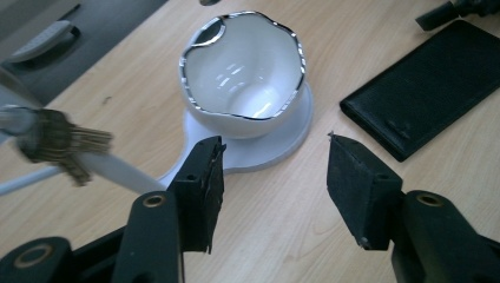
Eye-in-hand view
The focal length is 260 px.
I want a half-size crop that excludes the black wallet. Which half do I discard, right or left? right
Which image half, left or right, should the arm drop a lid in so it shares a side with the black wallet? right
